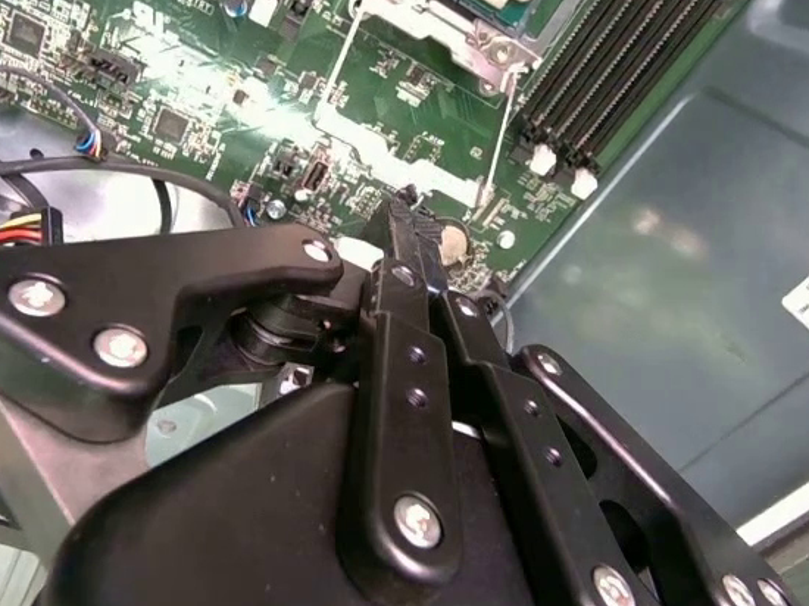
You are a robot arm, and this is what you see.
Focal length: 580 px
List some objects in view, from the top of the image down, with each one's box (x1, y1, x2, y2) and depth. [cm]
- black cable: [152, 178, 174, 234], 24.9 cm
- black cable: [472, 290, 516, 356], 24.5 cm

